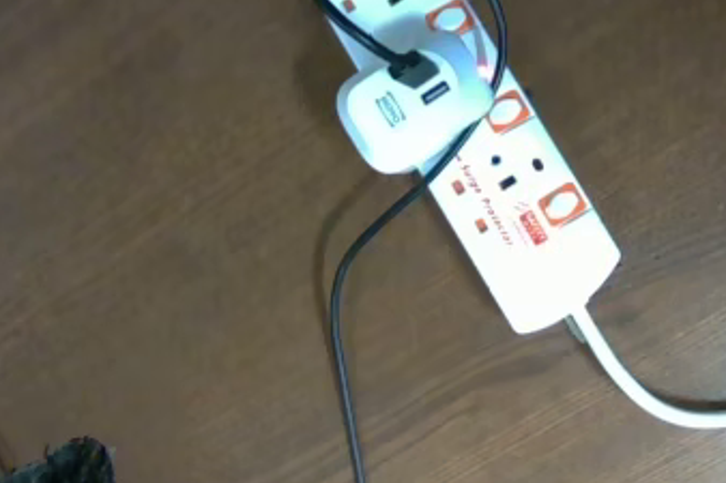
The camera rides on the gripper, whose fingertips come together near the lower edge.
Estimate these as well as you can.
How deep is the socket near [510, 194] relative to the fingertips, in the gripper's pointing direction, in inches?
9.9 inches
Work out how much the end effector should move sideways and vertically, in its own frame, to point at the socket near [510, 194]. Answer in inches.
Right by 1.0 inches and down by 2.3 inches
